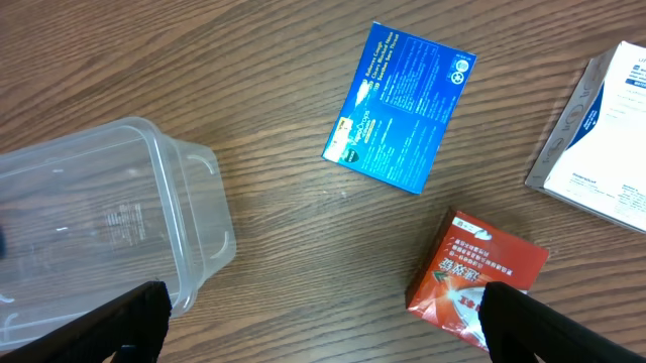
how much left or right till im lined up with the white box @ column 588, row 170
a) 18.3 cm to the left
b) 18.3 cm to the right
b
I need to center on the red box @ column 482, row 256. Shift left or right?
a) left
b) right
b
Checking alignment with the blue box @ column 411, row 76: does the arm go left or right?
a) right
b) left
a
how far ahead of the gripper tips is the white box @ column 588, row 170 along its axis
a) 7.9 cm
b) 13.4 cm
b
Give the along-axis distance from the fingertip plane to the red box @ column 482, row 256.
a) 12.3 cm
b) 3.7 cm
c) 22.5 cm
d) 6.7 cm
a
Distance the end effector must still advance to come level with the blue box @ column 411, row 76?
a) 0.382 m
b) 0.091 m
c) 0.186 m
c
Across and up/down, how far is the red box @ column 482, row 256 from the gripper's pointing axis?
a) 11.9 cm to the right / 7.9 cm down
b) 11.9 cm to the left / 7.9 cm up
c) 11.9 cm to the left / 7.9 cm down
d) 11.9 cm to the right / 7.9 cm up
a
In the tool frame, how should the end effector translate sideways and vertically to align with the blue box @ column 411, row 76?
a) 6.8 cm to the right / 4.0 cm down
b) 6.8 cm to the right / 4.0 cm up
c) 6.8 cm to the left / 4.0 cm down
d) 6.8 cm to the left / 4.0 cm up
b
